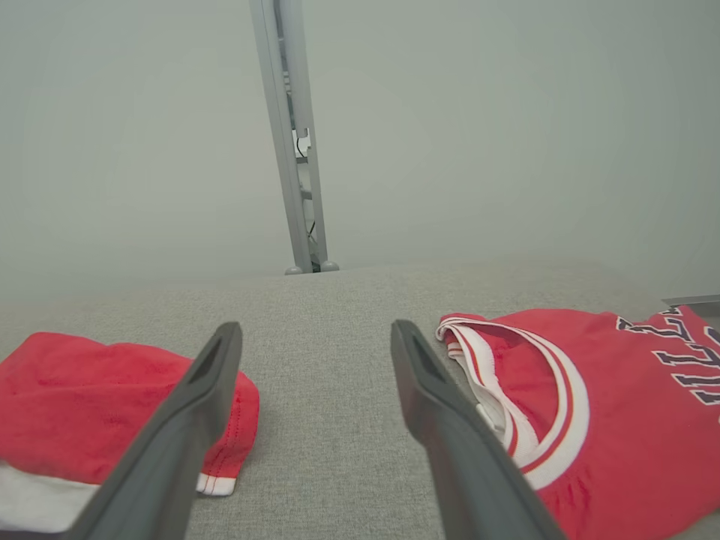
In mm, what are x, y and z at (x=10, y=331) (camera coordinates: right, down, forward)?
(-410, 71, 378)

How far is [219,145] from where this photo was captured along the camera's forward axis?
2.142ft

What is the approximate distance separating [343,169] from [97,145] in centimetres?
44.4

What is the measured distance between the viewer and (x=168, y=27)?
570 millimetres

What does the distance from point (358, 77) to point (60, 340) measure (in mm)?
585

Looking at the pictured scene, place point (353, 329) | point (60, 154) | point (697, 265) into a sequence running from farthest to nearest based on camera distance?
point (697, 265) → point (60, 154) → point (353, 329)

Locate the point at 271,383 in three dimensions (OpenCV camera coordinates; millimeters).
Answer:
(-71, 90, 283)

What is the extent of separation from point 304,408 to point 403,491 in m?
0.09

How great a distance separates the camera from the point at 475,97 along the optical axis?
26.20 inches

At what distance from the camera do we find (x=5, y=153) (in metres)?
0.60

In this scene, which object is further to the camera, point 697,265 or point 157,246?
point 697,265

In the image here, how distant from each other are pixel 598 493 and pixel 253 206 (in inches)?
25.87

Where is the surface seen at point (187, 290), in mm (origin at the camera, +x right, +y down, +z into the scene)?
(-218, 26, 447)

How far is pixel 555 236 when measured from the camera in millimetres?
791

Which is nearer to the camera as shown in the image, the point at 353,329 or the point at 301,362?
the point at 301,362

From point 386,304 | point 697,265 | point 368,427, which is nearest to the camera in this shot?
point 368,427

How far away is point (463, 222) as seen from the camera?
2.508 ft

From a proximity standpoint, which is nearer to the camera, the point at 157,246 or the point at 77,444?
the point at 77,444

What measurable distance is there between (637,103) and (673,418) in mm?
658

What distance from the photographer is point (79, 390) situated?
18.7 cm

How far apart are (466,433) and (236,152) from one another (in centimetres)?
68.2

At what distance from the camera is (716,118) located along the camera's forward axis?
2.314 ft

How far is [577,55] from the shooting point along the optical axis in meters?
0.65
